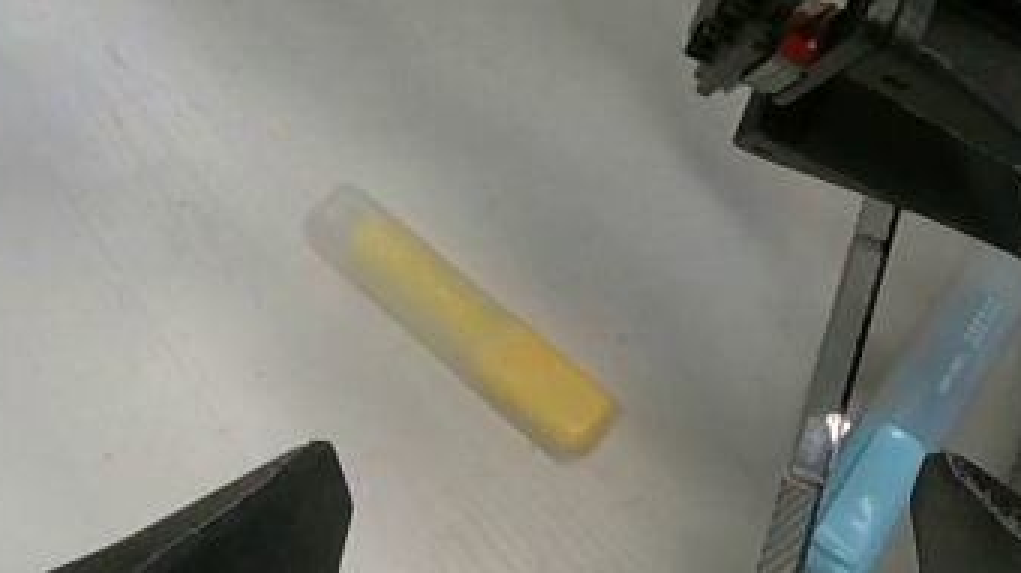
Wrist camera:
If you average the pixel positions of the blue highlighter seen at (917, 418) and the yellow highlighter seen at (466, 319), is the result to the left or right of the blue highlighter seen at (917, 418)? Left.
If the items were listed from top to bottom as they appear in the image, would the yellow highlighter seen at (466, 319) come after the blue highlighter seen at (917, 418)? No.
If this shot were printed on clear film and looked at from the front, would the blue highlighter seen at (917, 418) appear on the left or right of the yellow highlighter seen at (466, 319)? Right.
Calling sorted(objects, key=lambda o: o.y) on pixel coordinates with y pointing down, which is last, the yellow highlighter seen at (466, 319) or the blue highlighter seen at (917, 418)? The blue highlighter.
